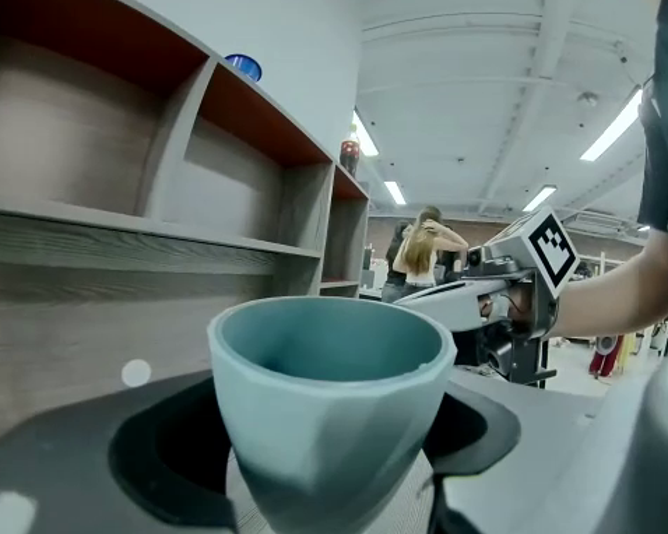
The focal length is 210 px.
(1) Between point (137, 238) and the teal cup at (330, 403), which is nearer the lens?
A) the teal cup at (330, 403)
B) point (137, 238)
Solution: A)
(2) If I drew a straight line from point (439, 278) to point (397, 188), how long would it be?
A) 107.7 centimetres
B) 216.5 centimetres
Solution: B)
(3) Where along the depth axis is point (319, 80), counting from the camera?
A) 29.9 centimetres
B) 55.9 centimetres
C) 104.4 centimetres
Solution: B)
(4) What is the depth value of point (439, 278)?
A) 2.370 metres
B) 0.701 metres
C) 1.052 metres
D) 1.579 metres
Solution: A)
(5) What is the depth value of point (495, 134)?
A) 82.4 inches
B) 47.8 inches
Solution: A)
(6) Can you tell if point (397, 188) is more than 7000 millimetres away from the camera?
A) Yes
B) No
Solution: B)
